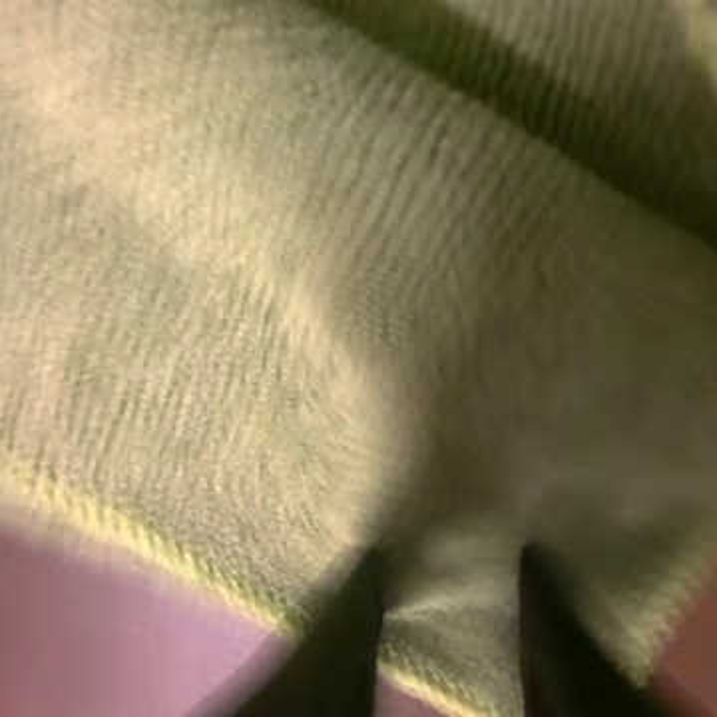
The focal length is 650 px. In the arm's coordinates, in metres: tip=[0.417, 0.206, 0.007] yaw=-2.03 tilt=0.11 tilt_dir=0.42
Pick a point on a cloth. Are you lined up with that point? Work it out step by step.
Cloth: pixel (307, 299)
Going straight down, the gripper lands at: (444, 549)
Error right in the image ~ -0.020 m
Error up in the image ~ 0.040 m
Image right, in the arm's axes = (cos(yaw), sin(yaw)) = (cos(-2.03), sin(-2.03)) = (-0.443, -0.896)
Image up, in the arm's axes = (-sin(yaw), cos(yaw)) = (0.896, -0.443)
Move = error right * image right + error up * image up = -0.020 * (-0.443, -0.896) + 0.040 * (0.896, -0.443) = (0.045, 0.000) m
Target = tip + move = (0.417, 0.206) + (0.045, 0.000) = (0.462, 0.206) m
Distance to move = sqrt(0.045**2 + 0.000**2) = 0.045 m
Lined up (within 0.02 m)? 0.045 >= 0.02, so no
